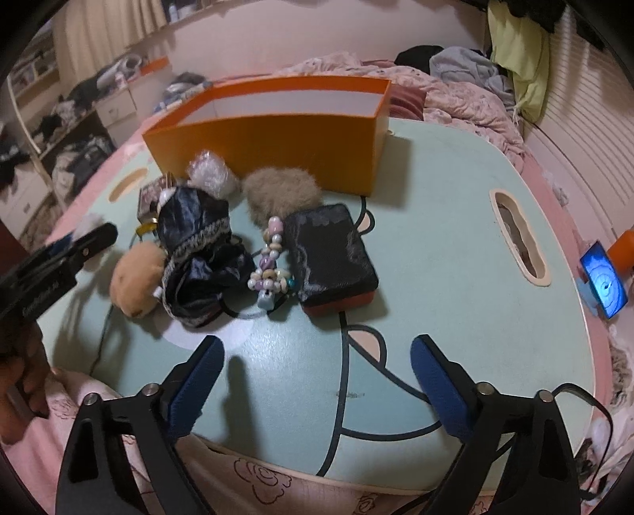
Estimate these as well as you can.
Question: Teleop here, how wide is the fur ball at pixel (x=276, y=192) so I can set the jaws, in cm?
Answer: 4.7cm

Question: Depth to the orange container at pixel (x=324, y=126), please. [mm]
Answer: 137mm

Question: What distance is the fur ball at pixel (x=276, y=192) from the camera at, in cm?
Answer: 14.6cm

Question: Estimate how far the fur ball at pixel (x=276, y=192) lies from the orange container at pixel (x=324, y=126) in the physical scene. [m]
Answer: 0.054m

